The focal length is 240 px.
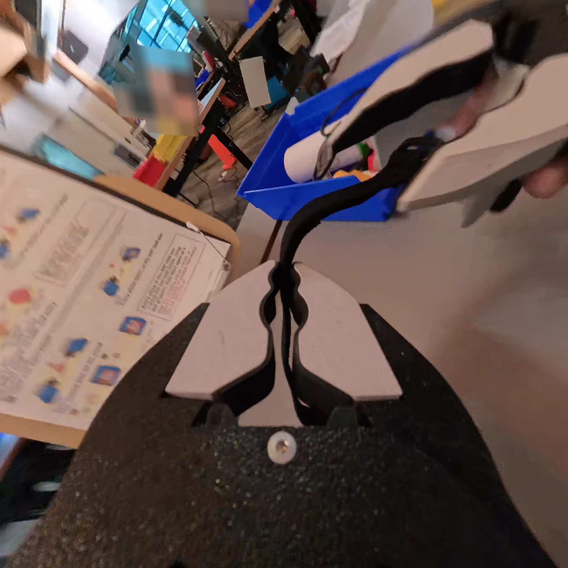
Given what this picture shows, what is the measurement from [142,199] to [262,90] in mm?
3278

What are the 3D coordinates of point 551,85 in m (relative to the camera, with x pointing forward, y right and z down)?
(0.090, 0.100, -0.075)

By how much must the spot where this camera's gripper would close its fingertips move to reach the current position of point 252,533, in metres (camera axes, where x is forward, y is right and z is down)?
(-0.104, -0.005, 0.051)

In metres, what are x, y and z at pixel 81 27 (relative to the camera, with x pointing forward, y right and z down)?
(4.906, -4.163, -5.289)

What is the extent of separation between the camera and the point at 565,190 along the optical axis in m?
0.223

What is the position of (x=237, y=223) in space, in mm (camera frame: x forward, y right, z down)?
(2360, -459, -602)

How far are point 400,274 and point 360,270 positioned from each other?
55 millimetres

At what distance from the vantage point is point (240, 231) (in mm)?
622

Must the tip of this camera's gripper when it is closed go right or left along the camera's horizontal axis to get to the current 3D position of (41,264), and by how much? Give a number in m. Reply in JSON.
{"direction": "left", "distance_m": 0.301}

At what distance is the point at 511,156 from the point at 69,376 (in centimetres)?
41.5

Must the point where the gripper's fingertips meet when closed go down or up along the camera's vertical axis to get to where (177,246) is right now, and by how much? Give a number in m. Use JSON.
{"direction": "up", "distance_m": 0.045}

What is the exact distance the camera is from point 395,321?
0.270m

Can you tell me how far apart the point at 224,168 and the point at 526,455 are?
3.797m

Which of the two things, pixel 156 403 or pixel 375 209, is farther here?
pixel 375 209

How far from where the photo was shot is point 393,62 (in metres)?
0.333

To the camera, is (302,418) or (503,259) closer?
(503,259)

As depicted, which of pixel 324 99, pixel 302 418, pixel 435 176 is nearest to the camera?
pixel 435 176

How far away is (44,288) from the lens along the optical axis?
0.292 m

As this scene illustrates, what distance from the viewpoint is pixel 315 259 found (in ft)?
1.303

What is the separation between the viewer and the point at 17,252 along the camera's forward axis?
29.3 centimetres

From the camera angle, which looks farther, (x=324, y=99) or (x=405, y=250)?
(x=324, y=99)

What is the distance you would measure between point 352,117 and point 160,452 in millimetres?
149

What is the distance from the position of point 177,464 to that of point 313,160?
464 millimetres

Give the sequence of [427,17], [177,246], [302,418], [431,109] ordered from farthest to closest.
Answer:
[427,17]
[177,246]
[302,418]
[431,109]

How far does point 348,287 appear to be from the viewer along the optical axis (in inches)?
13.00

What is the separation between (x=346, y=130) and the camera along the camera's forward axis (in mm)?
121

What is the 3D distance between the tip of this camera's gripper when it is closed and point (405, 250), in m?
0.223
